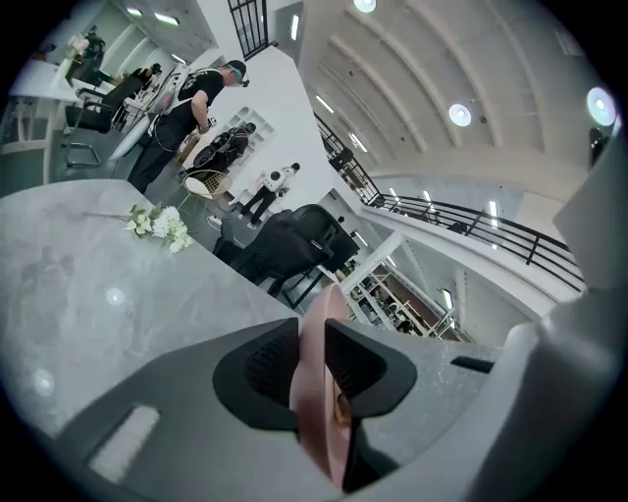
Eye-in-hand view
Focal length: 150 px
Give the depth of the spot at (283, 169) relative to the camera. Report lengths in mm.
I'd say 3116 mm.

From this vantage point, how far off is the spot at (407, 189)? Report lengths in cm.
About 468.5 cm from the camera.

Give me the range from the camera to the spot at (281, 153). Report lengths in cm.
Looks like 298.4 cm.

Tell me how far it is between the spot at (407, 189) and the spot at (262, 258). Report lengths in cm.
Roughly 583.7 cm.

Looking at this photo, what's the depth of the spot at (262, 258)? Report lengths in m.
Approximately 0.821 m.

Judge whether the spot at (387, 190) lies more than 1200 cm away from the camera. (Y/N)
N

